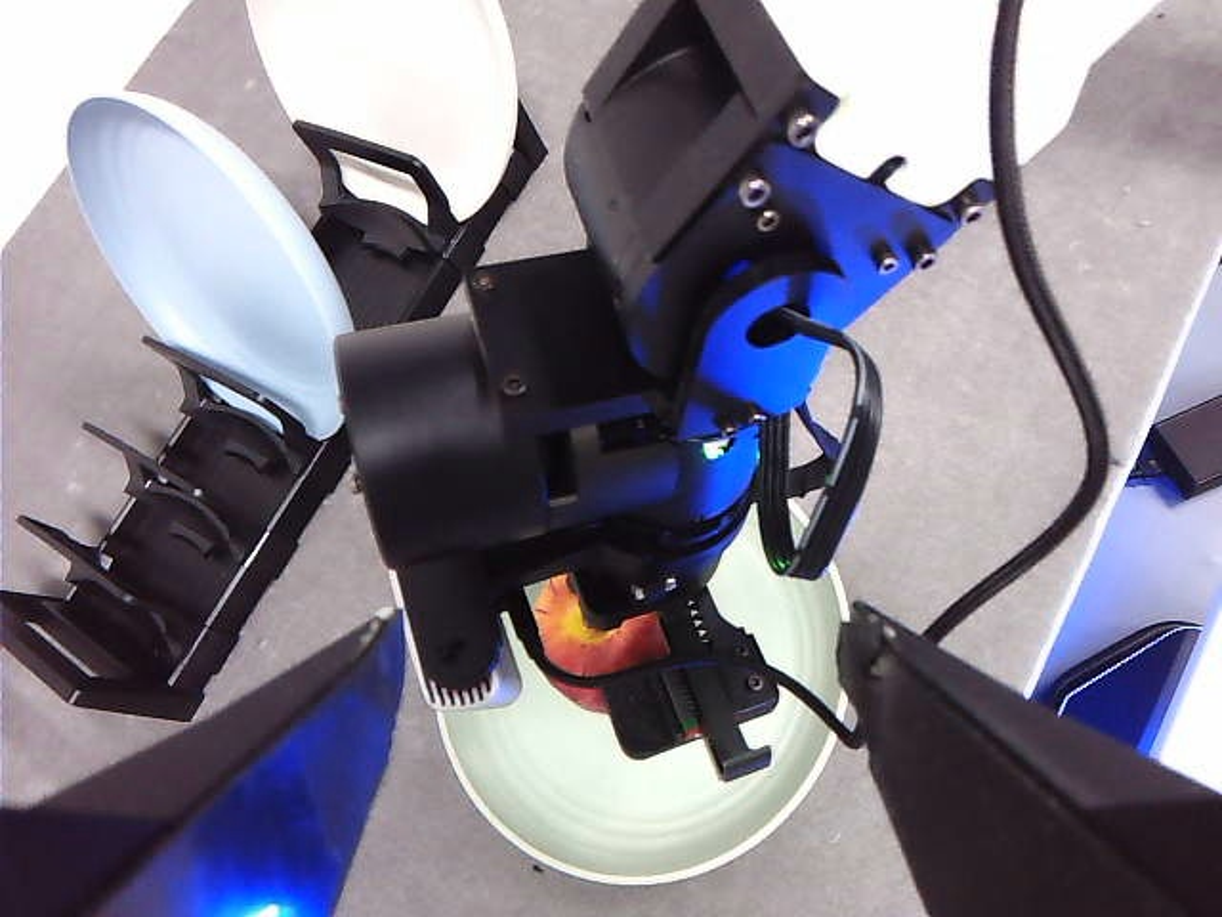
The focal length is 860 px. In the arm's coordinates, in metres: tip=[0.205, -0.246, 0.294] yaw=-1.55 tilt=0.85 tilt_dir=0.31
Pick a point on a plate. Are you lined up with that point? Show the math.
Plate: at (222, 268)
Going straight down, the gripper lands at: (832, 790)
Offset right in the image ≈ -0.292 m
Offset up in the image ≈ 0.273 m
Image right, in the arm's axes = (cos(yaw), sin(yaw)) = (cos(-1.55), sin(-1.55)) = (0.021, -1.000)
Image up, in the arm's axes = (-sin(yaw), cos(yaw)) = (1.000, 0.021)
Move = offset right * image right + offset up * image up = -0.292 * (0.021, -1.000) + 0.273 * (1.000, 0.021) = (0.267, 0.298) m
New position = tip + move = (0.205, -0.246) + (0.267, 0.298) = (0.472, 0.052) m
Distance to move = sqrt(0.267^2 + 0.298^2) = 0.400 m
Lined up (within 0.02 m)? 0.400 >= 0.02, so no
